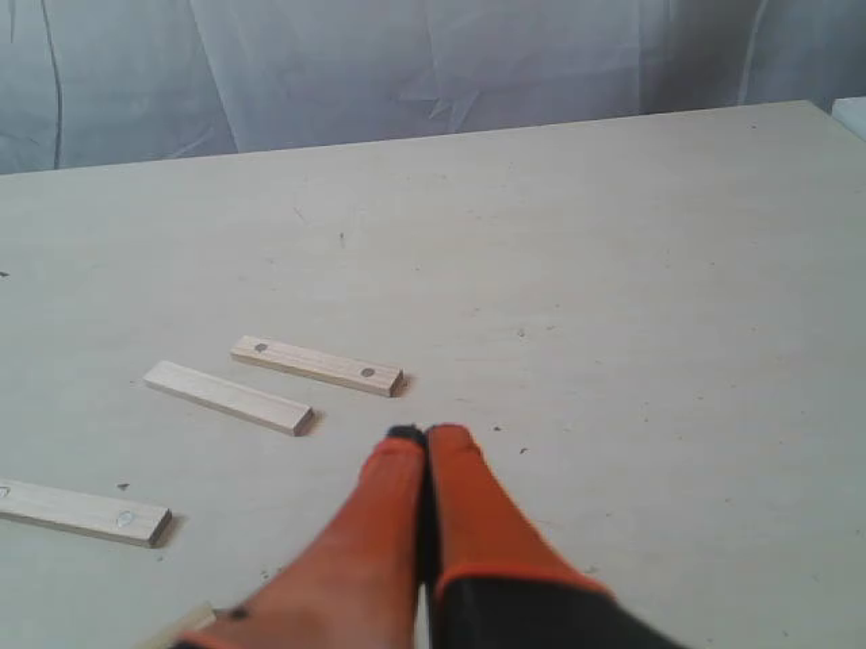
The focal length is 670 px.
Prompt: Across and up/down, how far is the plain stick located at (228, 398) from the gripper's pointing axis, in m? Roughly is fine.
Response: 0.11m left, 0.12m down.

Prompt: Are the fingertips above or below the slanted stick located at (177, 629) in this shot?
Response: Above.

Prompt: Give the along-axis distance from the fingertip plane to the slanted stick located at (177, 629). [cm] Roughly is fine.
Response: Roughly 11cm.

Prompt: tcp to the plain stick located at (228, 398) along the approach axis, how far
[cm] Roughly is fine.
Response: Roughly 24cm.

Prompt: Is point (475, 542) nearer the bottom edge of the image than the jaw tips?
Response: Yes.

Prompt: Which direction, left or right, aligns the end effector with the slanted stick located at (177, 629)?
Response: Left.

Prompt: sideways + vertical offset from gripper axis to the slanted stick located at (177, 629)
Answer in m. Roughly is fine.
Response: 0.10m left, 0.15m down.

